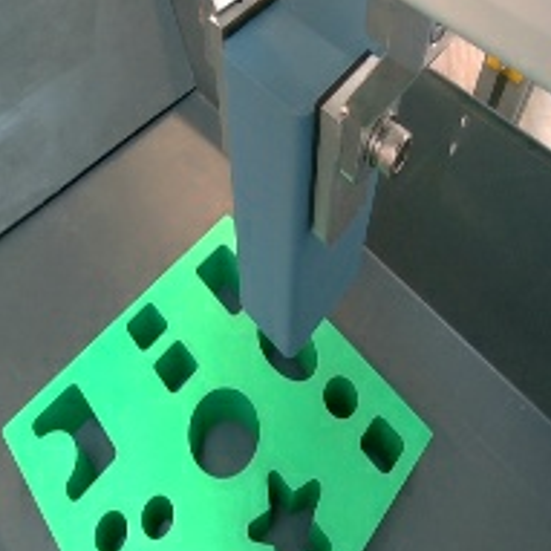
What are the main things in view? Grey-blue block, metal gripper jaws, green board with cutouts
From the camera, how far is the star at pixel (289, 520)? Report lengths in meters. 0.345
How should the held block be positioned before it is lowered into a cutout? Aligned with a matching hole
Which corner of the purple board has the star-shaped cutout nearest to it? The board is green, not purple, and its star-shaped cutout is nearest the corner at the bottom of the photo.
